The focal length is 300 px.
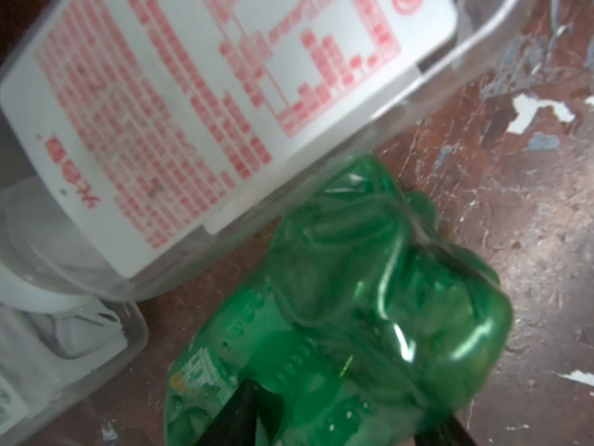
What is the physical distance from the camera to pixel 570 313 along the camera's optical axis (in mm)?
87

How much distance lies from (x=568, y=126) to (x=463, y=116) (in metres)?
0.03

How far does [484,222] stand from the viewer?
0.09 meters

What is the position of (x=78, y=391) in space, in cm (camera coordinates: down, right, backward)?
(5.4, -7.3, -11.1)

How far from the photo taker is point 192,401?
9.4cm

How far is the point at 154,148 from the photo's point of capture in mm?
68

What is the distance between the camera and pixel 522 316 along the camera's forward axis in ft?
0.30

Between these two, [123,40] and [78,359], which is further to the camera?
[78,359]

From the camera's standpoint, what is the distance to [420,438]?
0.252 ft

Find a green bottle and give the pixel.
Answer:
(372, 295)

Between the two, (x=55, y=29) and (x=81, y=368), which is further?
(x=81, y=368)

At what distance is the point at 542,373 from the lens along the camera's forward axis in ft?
0.31

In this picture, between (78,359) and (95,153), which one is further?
(78,359)

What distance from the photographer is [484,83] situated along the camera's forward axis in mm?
83

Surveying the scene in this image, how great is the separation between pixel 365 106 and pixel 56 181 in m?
0.07

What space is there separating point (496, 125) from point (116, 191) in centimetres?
10.4

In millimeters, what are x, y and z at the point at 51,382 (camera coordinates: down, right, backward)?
(48, -78, -107)

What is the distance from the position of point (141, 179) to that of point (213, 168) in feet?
0.06
